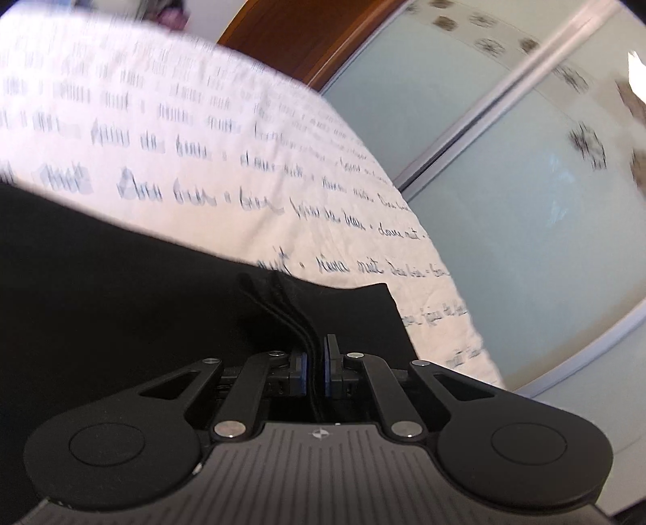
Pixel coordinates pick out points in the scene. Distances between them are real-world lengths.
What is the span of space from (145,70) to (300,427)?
41.0cm

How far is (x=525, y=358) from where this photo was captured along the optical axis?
23.68 inches

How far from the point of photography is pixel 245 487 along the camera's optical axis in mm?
43

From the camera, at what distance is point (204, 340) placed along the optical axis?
14.5 centimetres

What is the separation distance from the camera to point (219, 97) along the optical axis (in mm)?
331

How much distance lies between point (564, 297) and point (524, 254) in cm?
15.5

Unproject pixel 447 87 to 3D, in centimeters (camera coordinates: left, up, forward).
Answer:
(-42.8, 62.6, 81.7)

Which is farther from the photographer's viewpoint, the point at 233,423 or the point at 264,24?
the point at 264,24

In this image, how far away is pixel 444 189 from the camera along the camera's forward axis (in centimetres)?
81.8

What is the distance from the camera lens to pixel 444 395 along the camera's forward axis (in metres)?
0.07

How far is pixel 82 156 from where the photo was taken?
0.500 feet

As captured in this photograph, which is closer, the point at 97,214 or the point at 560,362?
the point at 97,214

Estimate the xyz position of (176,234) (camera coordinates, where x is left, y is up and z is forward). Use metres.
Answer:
(0.092, 0.024, 0.175)

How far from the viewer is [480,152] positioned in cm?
73.5

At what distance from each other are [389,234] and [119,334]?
13.26 inches

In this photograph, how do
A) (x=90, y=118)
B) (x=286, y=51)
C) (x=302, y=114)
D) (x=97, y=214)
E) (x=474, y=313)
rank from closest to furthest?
(x=97, y=214)
(x=90, y=118)
(x=302, y=114)
(x=474, y=313)
(x=286, y=51)

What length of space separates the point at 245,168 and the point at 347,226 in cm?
12.6
